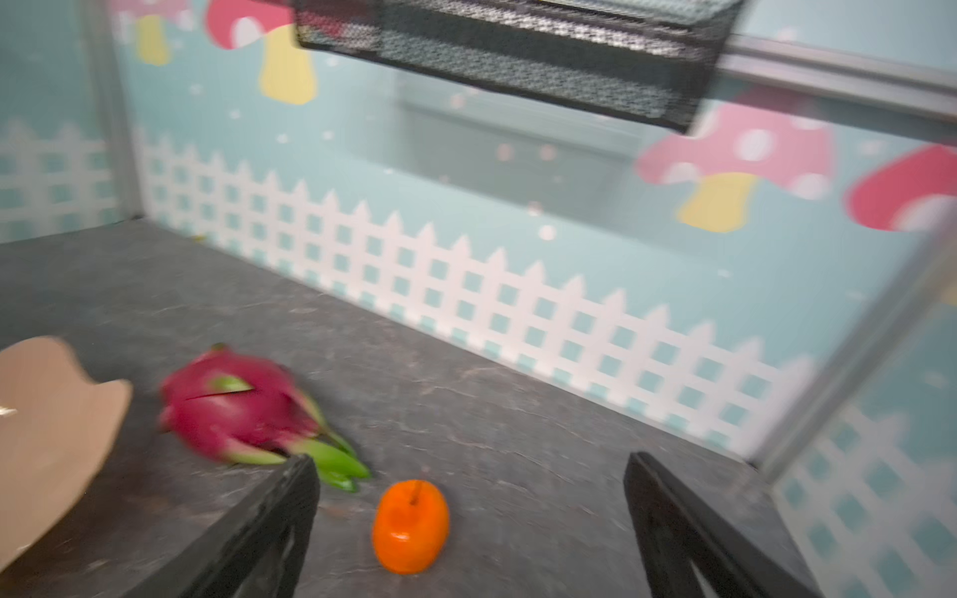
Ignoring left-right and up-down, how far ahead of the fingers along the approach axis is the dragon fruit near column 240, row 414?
Close to 13.6 centimeters.
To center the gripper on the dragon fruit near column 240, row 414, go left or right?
Left, that's it.
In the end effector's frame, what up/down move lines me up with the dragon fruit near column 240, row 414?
Move the gripper 12.0 centimeters down.
